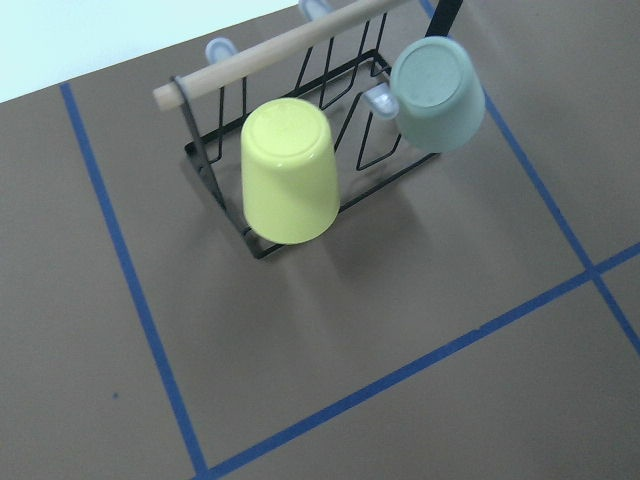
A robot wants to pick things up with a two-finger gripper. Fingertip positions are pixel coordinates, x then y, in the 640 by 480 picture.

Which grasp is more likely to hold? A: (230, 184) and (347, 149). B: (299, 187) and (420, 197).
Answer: A

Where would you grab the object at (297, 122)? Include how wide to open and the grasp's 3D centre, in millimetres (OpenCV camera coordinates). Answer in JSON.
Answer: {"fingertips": [[226, 150], [350, 170]], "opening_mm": 90, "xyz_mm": [-22, -58, 333]}

